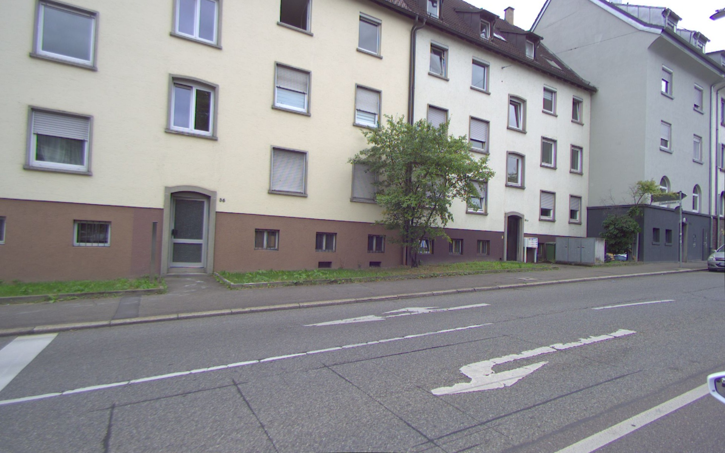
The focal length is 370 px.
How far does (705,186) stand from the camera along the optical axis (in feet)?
81.4

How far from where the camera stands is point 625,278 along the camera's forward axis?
13322 mm

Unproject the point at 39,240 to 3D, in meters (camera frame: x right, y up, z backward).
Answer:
(-8.78, -0.29, -10.02)

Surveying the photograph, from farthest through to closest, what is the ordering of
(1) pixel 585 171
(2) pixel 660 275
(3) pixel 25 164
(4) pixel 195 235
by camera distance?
(1) pixel 585 171 > (2) pixel 660 275 > (4) pixel 195 235 > (3) pixel 25 164

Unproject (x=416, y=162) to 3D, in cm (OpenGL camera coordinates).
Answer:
(194, 243, -1407)

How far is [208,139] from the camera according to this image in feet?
39.8

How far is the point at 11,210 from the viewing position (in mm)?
9706

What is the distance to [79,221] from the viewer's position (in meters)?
10.7

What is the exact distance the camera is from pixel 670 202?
22238 mm

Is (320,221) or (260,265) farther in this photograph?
(320,221)

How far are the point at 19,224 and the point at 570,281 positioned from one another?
53.5 ft

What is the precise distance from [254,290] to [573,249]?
16.6 m

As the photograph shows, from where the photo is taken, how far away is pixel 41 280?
9218 millimetres

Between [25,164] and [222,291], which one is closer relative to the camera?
[222,291]

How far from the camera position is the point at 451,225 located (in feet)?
57.3

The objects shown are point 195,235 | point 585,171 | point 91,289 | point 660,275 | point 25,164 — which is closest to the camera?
point 91,289

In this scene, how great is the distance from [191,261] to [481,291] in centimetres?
909

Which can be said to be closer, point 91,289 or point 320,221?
point 91,289

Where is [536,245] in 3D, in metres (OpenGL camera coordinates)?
(9.71, -0.89, -21.13)

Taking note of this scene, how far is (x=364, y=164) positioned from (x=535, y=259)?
10.9m

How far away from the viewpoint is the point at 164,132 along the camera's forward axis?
37.6 feet

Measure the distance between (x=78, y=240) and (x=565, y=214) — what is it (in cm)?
2310

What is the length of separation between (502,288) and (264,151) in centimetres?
890
